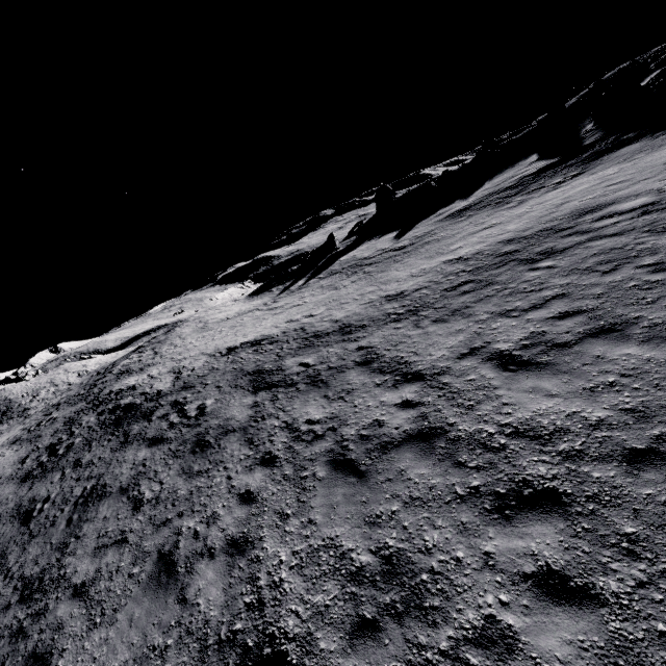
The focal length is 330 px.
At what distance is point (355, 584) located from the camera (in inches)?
184

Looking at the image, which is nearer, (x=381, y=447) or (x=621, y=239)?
(x=381, y=447)

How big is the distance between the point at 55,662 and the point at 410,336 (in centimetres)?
1039

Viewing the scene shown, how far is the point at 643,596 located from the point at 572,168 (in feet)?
81.3

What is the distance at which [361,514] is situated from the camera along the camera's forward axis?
558 cm

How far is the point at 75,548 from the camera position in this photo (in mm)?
8594

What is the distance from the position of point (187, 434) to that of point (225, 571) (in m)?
6.44

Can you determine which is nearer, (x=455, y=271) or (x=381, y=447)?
(x=381, y=447)

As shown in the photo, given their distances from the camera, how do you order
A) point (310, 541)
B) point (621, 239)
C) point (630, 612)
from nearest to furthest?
point (630, 612), point (310, 541), point (621, 239)

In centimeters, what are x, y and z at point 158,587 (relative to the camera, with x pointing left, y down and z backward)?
(331, 483, -632)

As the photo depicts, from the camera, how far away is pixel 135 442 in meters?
12.7

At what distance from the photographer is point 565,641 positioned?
321cm

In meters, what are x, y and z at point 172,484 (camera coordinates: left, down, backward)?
(4.47, 4.21, -9.25)

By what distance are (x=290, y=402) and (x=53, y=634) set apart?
266 inches

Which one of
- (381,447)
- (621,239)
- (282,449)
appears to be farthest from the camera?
(621,239)

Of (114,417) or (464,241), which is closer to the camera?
(114,417)

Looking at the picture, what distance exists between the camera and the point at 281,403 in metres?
10.5

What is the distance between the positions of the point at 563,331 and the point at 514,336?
98 cm

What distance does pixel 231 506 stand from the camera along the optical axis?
7.34 meters

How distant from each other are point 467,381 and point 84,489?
41.1 feet

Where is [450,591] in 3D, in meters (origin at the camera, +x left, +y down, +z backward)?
(-1.42, 3.13, -4.04)

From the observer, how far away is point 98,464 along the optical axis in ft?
40.4

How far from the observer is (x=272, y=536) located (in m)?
6.11
